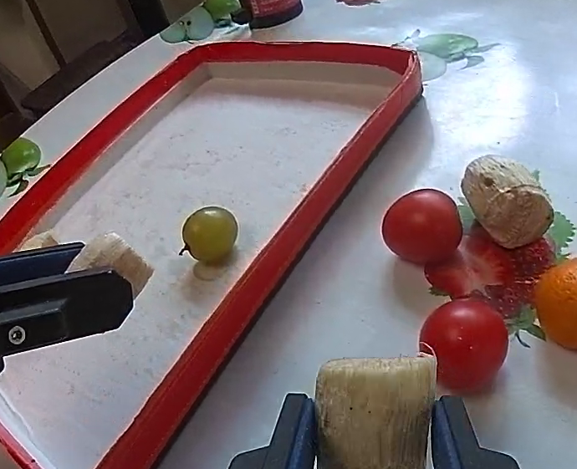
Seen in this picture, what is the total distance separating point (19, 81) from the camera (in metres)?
1.900

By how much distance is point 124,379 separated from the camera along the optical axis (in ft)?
0.737

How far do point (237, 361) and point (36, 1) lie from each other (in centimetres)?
211.3

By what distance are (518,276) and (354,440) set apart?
0.127m

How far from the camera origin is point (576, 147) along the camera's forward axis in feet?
0.791

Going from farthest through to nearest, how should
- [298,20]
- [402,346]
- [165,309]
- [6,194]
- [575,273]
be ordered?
[298,20]
[6,194]
[165,309]
[402,346]
[575,273]

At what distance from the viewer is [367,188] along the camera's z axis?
264 mm

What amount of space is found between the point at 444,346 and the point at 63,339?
4.73 inches

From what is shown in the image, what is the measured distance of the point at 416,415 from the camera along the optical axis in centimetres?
10.7

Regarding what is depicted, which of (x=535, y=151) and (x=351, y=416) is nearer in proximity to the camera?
(x=351, y=416)

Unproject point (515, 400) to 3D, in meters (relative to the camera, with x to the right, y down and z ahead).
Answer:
(0.080, 0.059, 0.163)

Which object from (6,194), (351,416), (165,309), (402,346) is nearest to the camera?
(351,416)

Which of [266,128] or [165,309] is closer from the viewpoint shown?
[165,309]

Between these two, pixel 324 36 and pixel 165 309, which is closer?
pixel 165 309

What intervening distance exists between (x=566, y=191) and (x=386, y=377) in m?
0.169

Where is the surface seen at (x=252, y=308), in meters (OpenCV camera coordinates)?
(-0.015, 0.031, 0.214)

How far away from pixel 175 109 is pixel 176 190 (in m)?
0.111

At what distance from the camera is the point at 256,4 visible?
1.512 feet

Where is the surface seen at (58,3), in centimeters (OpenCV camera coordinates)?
(-98.2, -96.0, 184.1)

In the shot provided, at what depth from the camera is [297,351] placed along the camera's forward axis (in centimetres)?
20.9

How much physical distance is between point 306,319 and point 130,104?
247 mm

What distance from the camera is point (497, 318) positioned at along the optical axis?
0.163m

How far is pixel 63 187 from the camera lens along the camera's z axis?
343 mm
